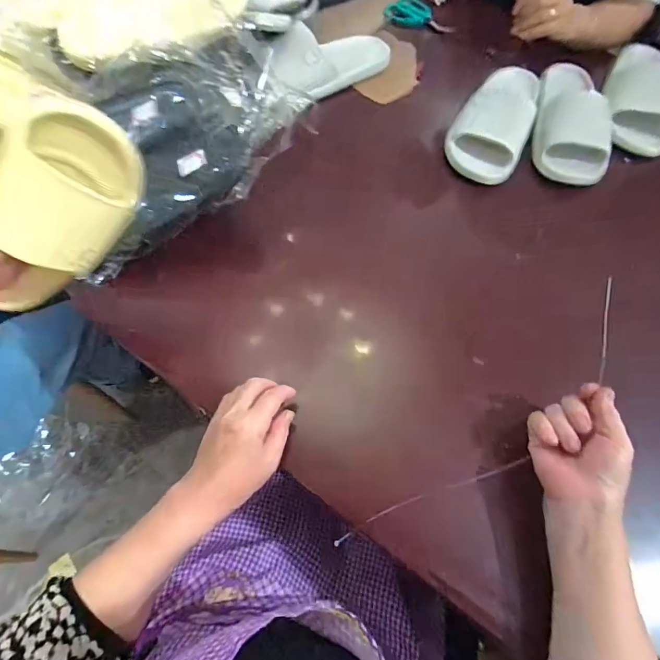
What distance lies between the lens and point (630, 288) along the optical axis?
54.2 centimetres

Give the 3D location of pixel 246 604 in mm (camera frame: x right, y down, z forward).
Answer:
(-97, 321, 471)

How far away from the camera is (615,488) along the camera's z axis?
34.2 cm

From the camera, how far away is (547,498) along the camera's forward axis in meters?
0.378

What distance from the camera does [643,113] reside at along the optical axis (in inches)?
25.09

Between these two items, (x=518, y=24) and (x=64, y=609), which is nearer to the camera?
(x=64, y=609)

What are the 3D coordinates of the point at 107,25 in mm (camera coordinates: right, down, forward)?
(-282, -385, 510)

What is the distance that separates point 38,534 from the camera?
3.507ft

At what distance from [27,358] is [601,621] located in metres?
0.925

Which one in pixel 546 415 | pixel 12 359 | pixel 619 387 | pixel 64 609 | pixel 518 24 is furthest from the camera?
pixel 12 359

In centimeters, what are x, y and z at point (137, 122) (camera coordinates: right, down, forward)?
(-23.9, -25.7, 49.9)

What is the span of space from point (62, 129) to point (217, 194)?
18.5 cm

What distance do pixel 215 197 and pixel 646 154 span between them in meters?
0.685

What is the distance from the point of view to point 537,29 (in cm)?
65.4

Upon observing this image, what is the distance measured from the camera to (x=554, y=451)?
14.82 inches

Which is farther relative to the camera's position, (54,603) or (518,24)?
(518,24)

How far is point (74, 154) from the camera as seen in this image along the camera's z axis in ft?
1.086

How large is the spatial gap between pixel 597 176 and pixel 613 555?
53.8cm

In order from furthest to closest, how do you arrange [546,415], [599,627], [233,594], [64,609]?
[233,594]
[546,415]
[599,627]
[64,609]

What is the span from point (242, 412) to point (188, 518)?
0.316ft

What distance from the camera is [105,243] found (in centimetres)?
38.3

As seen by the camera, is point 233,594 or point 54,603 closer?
point 54,603

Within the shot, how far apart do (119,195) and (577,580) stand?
1.721 ft
